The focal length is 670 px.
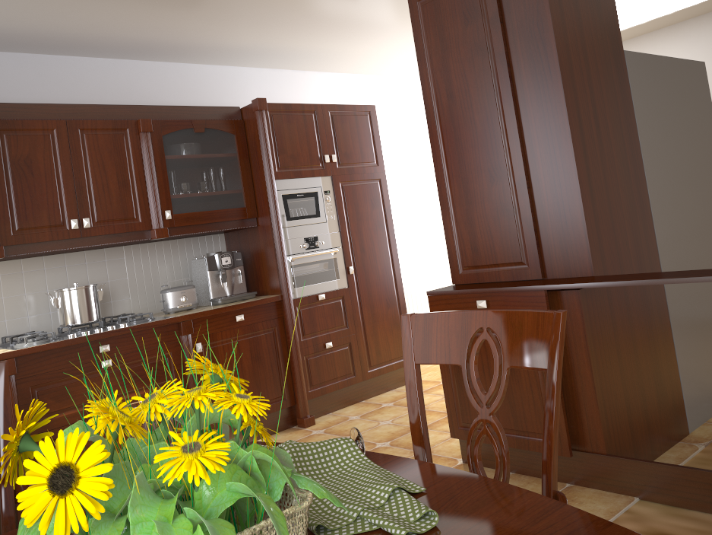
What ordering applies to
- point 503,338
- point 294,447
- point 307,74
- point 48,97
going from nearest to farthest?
point 294,447, point 503,338, point 48,97, point 307,74

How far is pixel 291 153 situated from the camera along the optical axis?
14.2 feet

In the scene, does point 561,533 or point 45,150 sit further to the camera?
point 45,150

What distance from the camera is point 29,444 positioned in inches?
27.8

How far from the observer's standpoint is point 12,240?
335 centimetres

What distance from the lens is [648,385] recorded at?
2848mm

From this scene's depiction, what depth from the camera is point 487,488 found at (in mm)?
866

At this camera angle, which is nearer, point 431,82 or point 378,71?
point 431,82

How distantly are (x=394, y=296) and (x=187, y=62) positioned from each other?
2170 millimetres

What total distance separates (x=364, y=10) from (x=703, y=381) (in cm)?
273

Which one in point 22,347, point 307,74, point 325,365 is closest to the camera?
point 22,347

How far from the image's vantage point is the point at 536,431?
2.74m

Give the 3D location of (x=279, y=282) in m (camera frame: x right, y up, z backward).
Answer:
(-0.47, -0.09, -4.18)

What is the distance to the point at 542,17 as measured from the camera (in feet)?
8.64

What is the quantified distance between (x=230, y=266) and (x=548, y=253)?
2.14 m

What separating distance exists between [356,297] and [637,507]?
245cm

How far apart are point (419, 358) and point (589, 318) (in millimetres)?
1599

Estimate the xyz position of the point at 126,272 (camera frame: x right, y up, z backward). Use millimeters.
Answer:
(-1414, -30, -4186)

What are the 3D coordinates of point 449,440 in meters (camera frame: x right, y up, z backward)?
(0.48, -0.87, -3.51)

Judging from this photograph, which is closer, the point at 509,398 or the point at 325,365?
the point at 509,398

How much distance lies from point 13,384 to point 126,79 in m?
2.03

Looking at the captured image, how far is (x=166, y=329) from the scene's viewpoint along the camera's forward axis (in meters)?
3.72

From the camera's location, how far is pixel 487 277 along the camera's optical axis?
302cm
